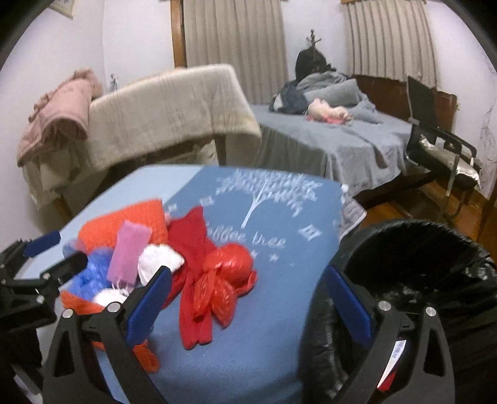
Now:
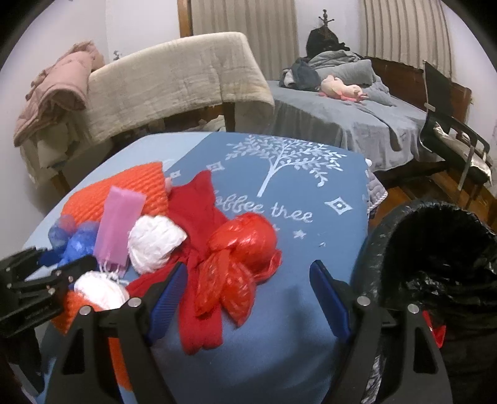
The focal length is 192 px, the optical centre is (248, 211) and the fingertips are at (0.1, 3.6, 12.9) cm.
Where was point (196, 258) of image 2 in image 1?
[192, 277]
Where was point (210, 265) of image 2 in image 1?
[202, 282]
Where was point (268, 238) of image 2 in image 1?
[245, 261]
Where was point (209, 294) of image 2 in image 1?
[202, 303]
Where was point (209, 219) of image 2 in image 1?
[202, 247]
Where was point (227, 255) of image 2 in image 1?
[214, 274]
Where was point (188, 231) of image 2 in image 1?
[185, 256]
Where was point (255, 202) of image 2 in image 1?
[239, 232]
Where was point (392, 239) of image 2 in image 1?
[354, 259]
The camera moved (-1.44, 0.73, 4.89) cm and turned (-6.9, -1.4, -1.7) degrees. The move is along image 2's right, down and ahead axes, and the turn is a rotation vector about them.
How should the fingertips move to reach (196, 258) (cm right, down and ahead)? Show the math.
Same point in image 1: (192, 277)
Lens distortion: small
With the camera's turn undone = (192, 277) rotated by (6.9, 1.4, 1.7) degrees = (197, 250)
Disparity in y = 250 - 258 = -8 px, too small to triangulate
Depth ≈ 15.3 cm
Right of the camera ≈ -4.4 cm
Down from the camera ≈ 3.9 cm
Offset = (right, down, depth) - fingertips = (-4.4, 3.9, 15.3) - (0.1, 3.6, 12.9) = (-4.5, 0.3, 2.4) cm
Between the fingers? no
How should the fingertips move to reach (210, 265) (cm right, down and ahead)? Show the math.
Same point in image 1: (202, 282)
Lens distortion: too large to triangulate
Depth ≈ 12.5 cm
Right of the camera ≈ -2.6 cm
Down from the camera ≈ 3.7 cm
Offset = (right, down, depth) - fingertips = (-2.6, 3.7, 12.5) - (0.1, 3.6, 12.9) = (-2.7, 0.1, -0.4) cm
Between the fingers? maybe
